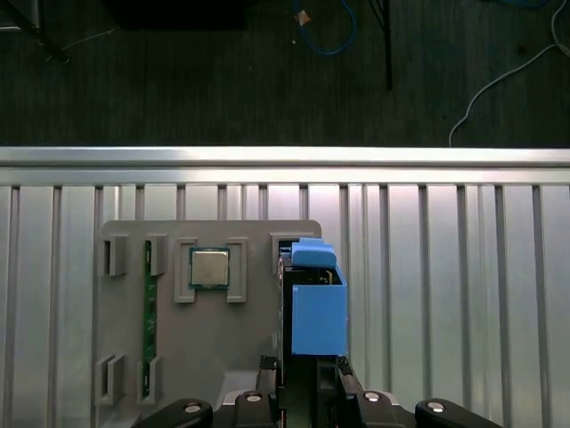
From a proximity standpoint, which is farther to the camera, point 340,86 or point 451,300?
point 340,86

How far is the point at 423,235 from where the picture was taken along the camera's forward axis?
350 mm

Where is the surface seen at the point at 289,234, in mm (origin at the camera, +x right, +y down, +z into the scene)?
(4, 16, 327)

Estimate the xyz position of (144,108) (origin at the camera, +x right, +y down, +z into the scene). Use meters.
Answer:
(-0.462, -0.361, 1.153)

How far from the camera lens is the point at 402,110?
119.2 cm

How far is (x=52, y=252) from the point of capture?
1.078 feet

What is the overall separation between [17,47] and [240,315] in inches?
53.01

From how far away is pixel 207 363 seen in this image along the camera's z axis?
1.064ft

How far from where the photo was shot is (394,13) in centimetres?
120.9

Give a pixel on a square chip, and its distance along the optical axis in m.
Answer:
(208, 267), 0.315 m

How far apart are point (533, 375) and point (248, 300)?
0.29m

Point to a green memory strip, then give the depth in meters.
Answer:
(149, 325), 0.307 meters

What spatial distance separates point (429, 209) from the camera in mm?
349

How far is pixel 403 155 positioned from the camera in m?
0.35

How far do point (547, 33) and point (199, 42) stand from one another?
1.22m

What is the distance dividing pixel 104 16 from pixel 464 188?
51.06 inches

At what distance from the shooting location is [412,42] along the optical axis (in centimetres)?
120.8

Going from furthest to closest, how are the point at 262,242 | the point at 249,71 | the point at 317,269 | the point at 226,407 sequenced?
the point at 249,71 → the point at 262,242 → the point at 317,269 → the point at 226,407

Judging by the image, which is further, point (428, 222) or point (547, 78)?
point (547, 78)
